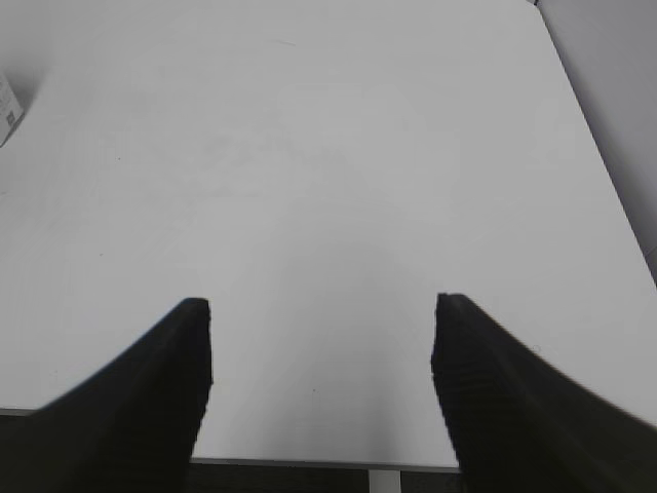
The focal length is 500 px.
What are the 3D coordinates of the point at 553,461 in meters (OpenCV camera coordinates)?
(0.028, 0.030, 0.065)

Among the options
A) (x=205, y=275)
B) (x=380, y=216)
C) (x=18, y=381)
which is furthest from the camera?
(x=380, y=216)

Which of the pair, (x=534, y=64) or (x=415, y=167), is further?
(x=534, y=64)

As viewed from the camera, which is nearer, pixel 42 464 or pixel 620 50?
pixel 42 464

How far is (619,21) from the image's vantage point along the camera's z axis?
52.9 cm

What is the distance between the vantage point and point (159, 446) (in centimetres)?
8.6

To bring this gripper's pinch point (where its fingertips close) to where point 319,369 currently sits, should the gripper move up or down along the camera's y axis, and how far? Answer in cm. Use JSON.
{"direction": "down", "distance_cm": 7.5}

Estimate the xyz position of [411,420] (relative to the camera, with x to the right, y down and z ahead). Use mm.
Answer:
(54, 130, 342)

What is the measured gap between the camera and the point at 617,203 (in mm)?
477

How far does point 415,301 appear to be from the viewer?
39.5cm

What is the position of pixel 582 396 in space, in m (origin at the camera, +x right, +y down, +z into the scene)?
(0.039, 0.026, 0.078)

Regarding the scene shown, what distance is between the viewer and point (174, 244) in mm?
405

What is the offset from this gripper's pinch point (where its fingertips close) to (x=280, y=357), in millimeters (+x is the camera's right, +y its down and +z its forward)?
(-34, 67, 237)

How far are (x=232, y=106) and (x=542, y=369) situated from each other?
466mm

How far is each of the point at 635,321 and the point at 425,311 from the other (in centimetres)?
17.0

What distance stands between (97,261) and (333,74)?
311 mm

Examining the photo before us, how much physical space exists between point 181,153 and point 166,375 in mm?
400

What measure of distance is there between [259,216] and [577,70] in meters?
0.429

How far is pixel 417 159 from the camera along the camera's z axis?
48.8 centimetres

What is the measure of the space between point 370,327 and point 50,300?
0.765ft

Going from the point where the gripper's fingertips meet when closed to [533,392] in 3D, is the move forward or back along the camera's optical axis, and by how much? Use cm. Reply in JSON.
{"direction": "back", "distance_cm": 4.3}

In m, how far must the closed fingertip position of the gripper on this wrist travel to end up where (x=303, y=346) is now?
0.252

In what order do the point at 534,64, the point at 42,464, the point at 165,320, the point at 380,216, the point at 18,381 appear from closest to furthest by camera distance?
the point at 42,464 < the point at 165,320 < the point at 18,381 < the point at 380,216 < the point at 534,64

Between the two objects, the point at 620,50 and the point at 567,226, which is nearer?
the point at 567,226

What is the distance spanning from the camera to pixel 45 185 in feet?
1.398

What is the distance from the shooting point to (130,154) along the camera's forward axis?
456 mm

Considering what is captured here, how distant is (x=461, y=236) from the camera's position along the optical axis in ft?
1.436
